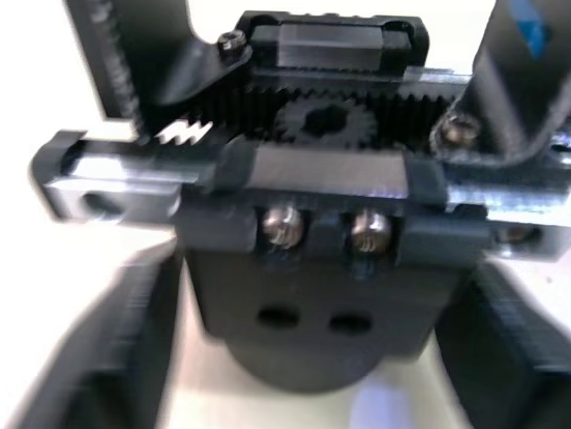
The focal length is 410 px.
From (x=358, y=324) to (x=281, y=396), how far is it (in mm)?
45

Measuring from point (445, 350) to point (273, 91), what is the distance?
56mm

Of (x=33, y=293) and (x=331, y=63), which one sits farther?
(x=33, y=293)

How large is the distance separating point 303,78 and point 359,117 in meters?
0.013

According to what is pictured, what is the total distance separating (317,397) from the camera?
96mm

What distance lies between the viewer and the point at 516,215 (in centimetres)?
5.3

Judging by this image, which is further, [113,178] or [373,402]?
[373,402]

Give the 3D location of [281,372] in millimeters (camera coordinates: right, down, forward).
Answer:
(-1, 32, 81)

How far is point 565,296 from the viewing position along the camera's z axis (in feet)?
0.372

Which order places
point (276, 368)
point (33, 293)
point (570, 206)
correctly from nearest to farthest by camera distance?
point (570, 206) → point (276, 368) → point (33, 293)

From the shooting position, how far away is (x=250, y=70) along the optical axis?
6.8 centimetres

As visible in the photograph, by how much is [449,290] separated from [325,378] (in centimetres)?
4.2

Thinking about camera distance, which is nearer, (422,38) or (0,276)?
(422,38)

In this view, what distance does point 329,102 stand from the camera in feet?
0.213

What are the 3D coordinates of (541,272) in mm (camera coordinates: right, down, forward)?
(74, 17, 119)

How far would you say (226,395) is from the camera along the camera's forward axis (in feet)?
0.312

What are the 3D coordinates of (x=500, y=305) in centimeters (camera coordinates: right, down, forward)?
(3.4, 1.4, 6.5)

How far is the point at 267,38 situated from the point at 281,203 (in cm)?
3.4

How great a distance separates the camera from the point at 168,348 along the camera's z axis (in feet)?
0.228

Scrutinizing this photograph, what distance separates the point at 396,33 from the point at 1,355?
0.384ft

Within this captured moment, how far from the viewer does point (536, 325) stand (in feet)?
0.203

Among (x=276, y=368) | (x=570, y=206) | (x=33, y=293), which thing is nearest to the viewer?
(x=570, y=206)

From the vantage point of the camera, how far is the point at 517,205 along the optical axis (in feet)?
0.177
